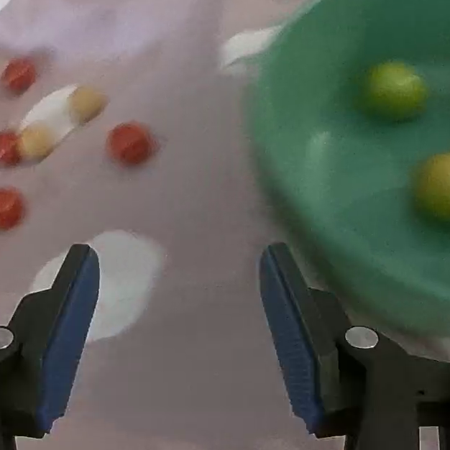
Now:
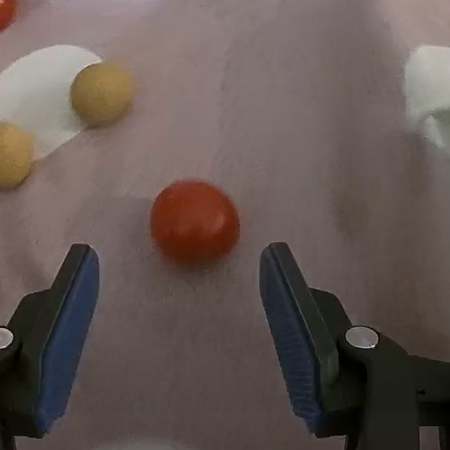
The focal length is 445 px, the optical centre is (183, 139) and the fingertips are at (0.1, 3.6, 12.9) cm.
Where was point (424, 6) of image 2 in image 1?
[250, 16]
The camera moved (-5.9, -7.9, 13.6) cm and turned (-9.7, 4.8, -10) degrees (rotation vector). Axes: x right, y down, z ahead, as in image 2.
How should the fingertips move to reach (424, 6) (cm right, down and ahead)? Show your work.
Same point in image 1: (250, 16)
Lens distortion: too large to triangulate
Depth by eye: about 16.5 cm
Right of the camera: about 10.4 cm
Down from the camera: about -5.8 cm
Offset = (right, down, depth) - fingertips = (10.4, -5.8, 16.5) - (0.1, 3.6, 12.9) = (10.3, -9.4, 3.6) cm
Would the fingertips close on that exact spot? no
